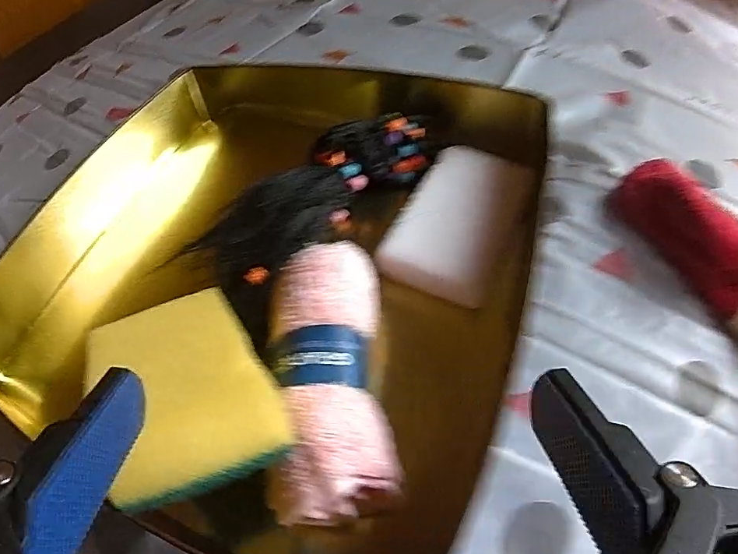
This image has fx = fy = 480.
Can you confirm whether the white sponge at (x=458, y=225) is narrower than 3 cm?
no
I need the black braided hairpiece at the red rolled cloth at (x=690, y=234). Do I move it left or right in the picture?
right
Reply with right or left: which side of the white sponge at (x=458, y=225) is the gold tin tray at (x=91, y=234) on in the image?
left
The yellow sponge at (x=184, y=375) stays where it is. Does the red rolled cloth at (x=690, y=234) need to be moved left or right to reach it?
left
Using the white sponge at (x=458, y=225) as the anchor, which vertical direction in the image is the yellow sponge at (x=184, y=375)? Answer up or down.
down
